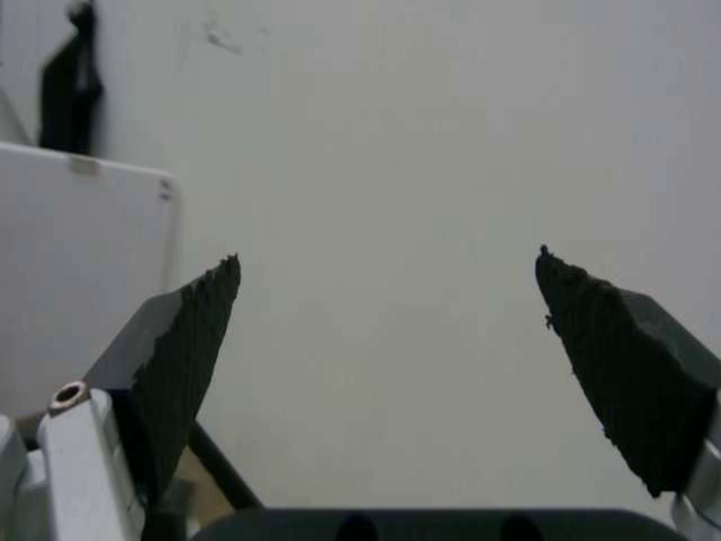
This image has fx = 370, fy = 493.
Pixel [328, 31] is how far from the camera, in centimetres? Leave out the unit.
61.4

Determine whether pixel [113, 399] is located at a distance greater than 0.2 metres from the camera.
Nope.

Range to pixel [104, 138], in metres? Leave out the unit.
0.991

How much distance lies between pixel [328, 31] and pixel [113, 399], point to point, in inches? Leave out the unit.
24.8

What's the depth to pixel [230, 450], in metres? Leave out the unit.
0.759

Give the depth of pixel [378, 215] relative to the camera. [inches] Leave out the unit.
22.3

